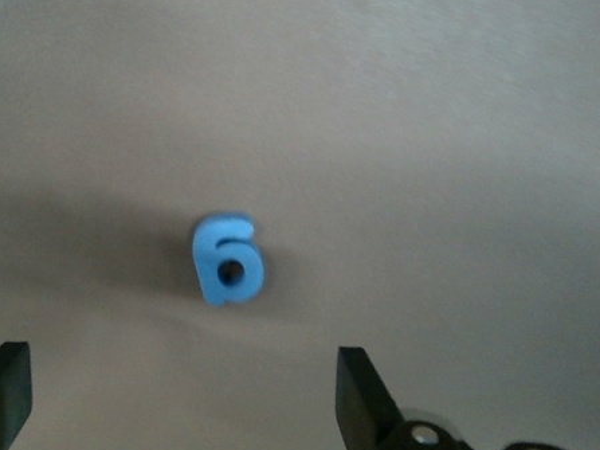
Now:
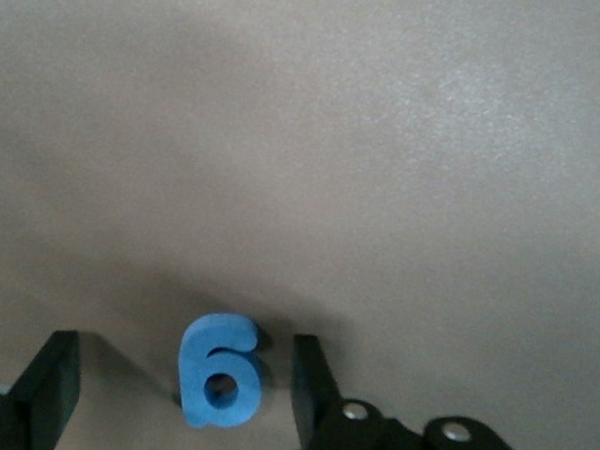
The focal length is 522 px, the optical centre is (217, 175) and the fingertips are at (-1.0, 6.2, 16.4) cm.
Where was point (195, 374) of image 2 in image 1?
[208, 263]
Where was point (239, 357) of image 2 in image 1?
[242, 245]
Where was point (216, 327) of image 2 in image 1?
[219, 223]
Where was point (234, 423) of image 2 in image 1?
[246, 298]
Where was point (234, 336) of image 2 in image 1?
[235, 229]
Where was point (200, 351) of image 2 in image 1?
[209, 244]
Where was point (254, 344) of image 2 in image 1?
[252, 232]
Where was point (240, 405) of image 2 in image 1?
[249, 282]
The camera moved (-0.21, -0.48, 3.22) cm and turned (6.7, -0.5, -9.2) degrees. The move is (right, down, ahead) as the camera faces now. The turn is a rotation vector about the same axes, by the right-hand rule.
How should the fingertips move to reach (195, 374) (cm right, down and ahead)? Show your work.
Same point in image 1: (208, 263)
Lens distortion: small
Corrected for the turn = (208, 263) rotated by (-6.7, 0.5, 9.2) degrees = (193, 325)
Shift in y = 325 - 374 = -49 px
Pixels from centre = 325 - 175 = 150 px
Depth = (focal length · move down - pixels from centre · move ahead) / shift = (522 · (-0.48) - 150 · 3.22) / (-49) = (-250.56 - 483) / (-49) = -733.56 / (-49) = 15.0 cm
Right of the camera = (x - centre x) · depth / focal length = (195 - 217) · 15.0 / 522 = -0.6 cm
Down from the camera = (y - centre y) · depth / focal length = (374 - 175) · 15.0 / 522 = 5.7 cm
From the fingertips = (right, down, depth) - fingertips = (-0.6, 5.7, 15.0) - (-1.0, 6.2, 16.4) = (0.4, -0.5, -1.4) cm
Is that point where the fingertips would close? yes
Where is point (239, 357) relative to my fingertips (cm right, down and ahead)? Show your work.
Same point in image 1: (242, 245)
Lens distortion: small
Corrected for the turn = (242, 245) rotated by (-6.7, 0.5, 9.2) degrees = (230, 312)
Shift in y = 312 - 357 = -45 px
Pixels from centre = 312 - 175 = 137 px
Depth = (focal length · move down - pixels from centre · move ahead) / shift = (522 · (-0.48) - 137 · 3.22) / (-45) = (-250.56 - 441.14) / (-45) = -691.7 / (-45) = 15.4 cm
Right of the camera = (x - centre x) · depth / focal length = (239 - 217) · 15.4 / 522 = 0.6 cm
Down from the camera = (y - centre y) · depth / focal length = (357 - 175) · 15.4 / 522 = 5.4 cm
From the fingertips = (right, down, depth) - fingertips = (0.6, 5.4, 15.4) - (-1.0, 6.2, 16.4) = (1.6, -0.8, -1.0) cm
Is that point where the fingertips would close? yes
